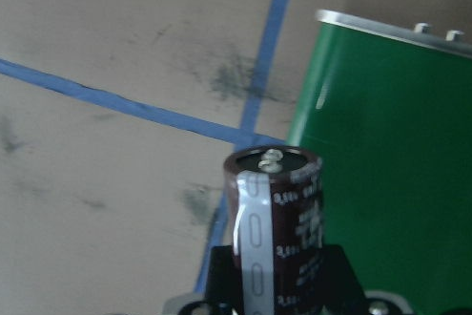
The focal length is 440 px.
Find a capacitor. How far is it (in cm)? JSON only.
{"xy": [273, 182], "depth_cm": 11.9}
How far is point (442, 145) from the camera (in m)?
0.195
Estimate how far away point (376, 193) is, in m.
0.203
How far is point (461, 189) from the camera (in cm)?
19.6
